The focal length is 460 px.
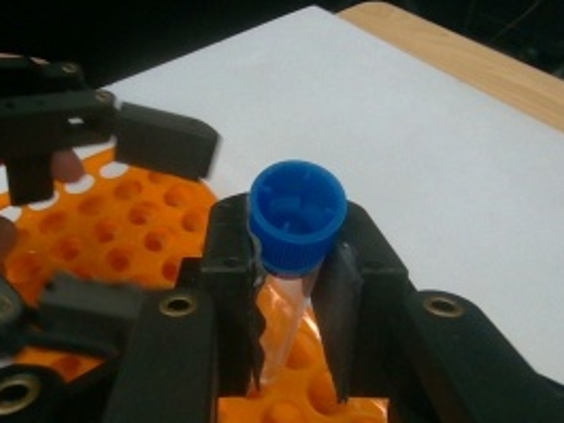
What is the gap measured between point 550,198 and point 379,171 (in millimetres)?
110

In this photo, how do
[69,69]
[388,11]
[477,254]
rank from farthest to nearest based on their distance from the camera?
[388,11]
[477,254]
[69,69]

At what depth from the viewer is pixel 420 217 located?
12.36 inches

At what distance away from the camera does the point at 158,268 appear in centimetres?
22.7

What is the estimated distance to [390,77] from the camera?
16.79 inches

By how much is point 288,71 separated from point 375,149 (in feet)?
0.432

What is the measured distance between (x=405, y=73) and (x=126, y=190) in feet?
0.924

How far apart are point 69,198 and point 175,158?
0.374 feet

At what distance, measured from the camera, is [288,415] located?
18.2cm

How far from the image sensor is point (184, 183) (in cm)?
26.7

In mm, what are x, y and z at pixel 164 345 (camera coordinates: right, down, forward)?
(-14, 16, 55)

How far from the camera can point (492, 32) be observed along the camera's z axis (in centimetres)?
139.4

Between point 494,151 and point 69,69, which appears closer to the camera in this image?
point 69,69

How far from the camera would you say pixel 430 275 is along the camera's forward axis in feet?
0.929

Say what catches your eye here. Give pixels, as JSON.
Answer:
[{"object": "blue cap", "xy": [299, 215]}]

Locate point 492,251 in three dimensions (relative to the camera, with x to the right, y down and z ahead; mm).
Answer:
(127, 25, 294)

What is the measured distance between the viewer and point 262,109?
39.9cm

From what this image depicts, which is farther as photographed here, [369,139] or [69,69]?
[369,139]
